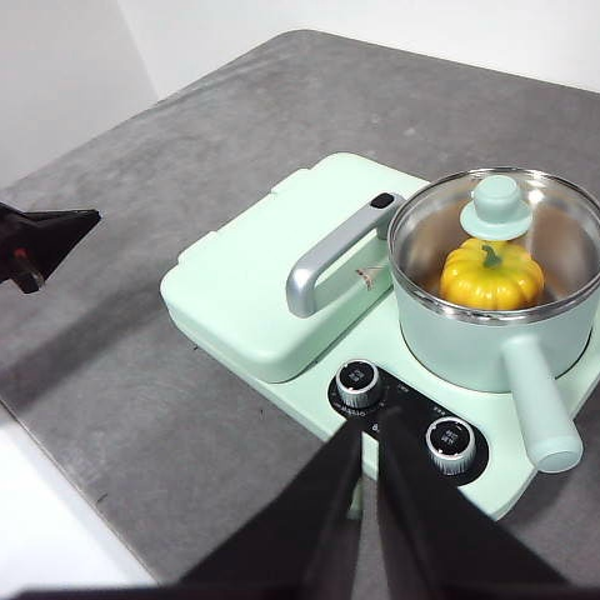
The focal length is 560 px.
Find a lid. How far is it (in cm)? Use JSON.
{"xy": [498, 203], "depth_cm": 37.1}
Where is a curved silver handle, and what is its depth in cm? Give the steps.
Pixel: (373, 215)
Opposite edges: (288, 305), (394, 193)
Span in the image = sqrt((394 - 288)**2 + (305 - 193)**2) = 154 px
Real span ~ 13.2 cm
Distance = focal length * real span / span in the image = 560 * 13.2 / 154 = 48.0 cm
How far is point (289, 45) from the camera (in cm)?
103.0
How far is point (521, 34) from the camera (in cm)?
81.1
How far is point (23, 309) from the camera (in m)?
0.63
